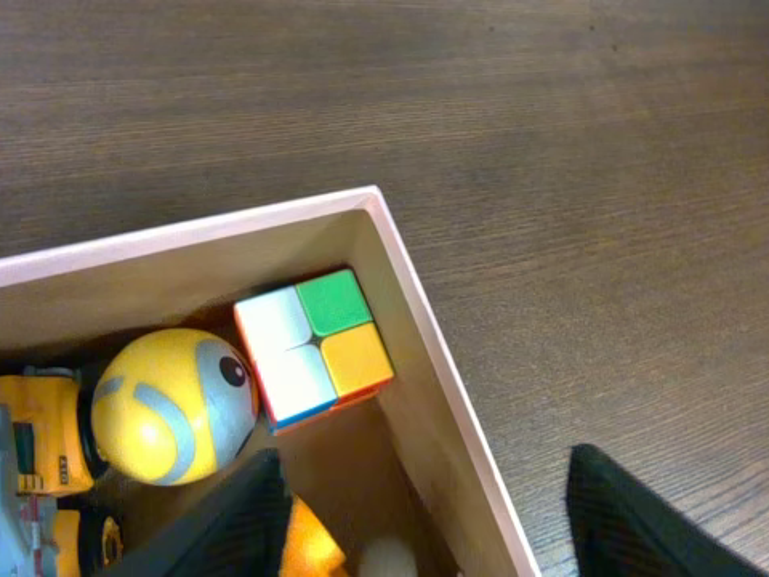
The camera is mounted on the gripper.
Question: Would the color cube at (308,330) make it through a 4 inches-wide passage? Reply YES or NO.
Answer: YES

Question: With the gripper opened to 4.5 inches, will the yellow ball at (177,407) fit between the fingers? Reply YES or NO.
Answer: YES

Question: Find which of the yellow ball at (177,407) and the color cube at (308,330) lies farther from the camera.
Answer: The color cube

Question: What's the distance between the yellow ball at (177,407) and the color cube at (308,330)? (in inches)
Answer: 2.1 inches

